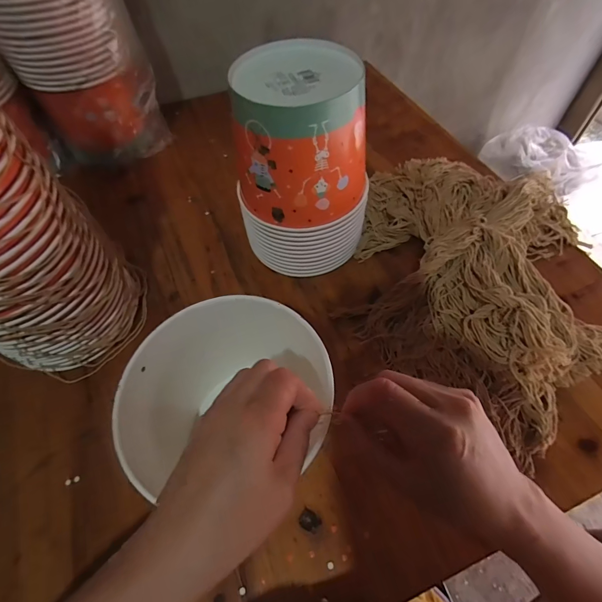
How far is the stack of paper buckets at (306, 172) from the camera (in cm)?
42.2
